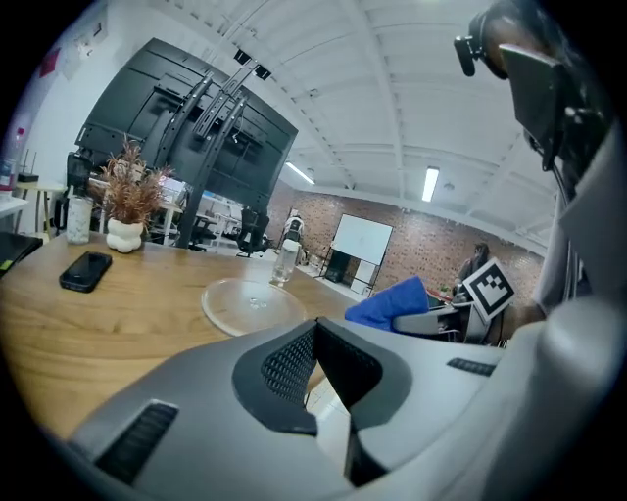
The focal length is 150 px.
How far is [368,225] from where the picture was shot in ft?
9.86

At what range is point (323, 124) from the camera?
6.850ft

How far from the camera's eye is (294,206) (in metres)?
4.78

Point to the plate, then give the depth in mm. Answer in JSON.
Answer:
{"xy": [249, 298], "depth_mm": 339}

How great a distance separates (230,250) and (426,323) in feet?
11.44

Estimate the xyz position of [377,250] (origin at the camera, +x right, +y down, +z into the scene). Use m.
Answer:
(1.273, 0.035, 2.861)

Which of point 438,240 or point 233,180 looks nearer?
point 233,180

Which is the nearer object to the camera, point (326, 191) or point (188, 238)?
point (188, 238)

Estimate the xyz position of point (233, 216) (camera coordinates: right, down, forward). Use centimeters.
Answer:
(-161.1, -64.9, 269.8)

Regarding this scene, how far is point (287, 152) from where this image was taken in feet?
3.04

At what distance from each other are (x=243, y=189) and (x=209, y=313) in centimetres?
74.6

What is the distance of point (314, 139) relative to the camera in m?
2.33

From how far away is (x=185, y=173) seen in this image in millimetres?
518

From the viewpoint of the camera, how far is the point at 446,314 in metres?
0.16

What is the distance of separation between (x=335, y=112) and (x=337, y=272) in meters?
3.20

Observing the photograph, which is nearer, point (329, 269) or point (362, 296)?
point (362, 296)

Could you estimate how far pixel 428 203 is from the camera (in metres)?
2.93

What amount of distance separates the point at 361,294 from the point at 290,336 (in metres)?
3.58
